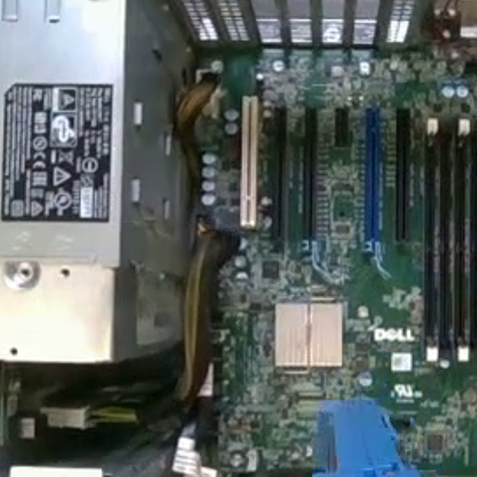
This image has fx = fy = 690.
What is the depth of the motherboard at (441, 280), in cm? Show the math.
Real size ≈ 28.8 cm
Edge pixels: (434, 47), (448, 472)
Size in pixels = √((448 - 434)² + (472 - 47)²) = 425 px
Distance = focal length × real size / size in pixels = 690 × 28.8 / 425 = 46.8 cm
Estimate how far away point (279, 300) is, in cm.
46.5
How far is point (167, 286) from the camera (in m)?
0.406
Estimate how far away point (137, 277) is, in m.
0.349
